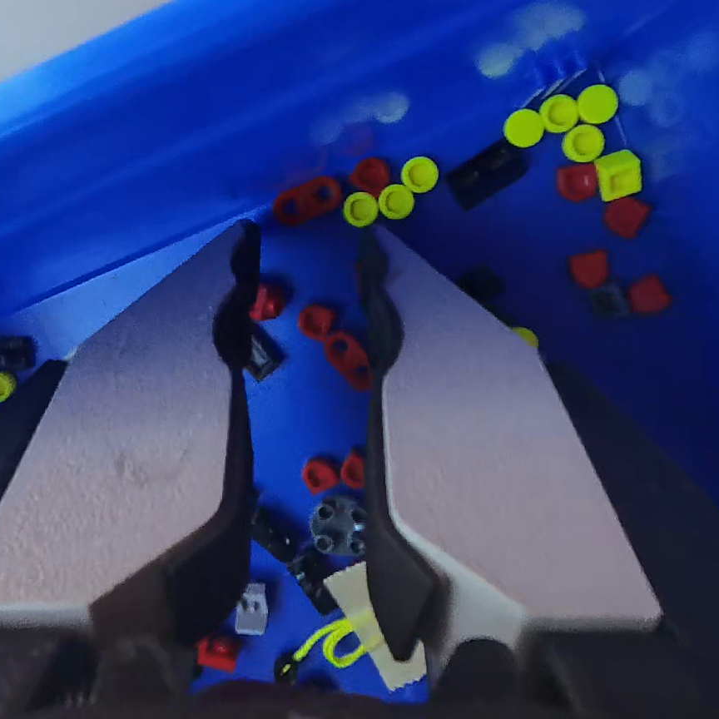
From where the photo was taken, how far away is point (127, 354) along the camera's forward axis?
0.093m

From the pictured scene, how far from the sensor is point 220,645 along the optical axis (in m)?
0.179

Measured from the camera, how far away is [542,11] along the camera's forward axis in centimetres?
8.2

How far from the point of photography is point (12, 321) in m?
0.162

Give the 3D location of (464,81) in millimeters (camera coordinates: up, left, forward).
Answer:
(47, -17, 107)

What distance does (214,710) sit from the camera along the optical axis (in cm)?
5.5

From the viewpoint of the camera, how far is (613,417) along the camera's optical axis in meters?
0.089

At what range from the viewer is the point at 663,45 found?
117 mm

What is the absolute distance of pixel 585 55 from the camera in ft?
0.420

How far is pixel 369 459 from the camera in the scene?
0.269 ft
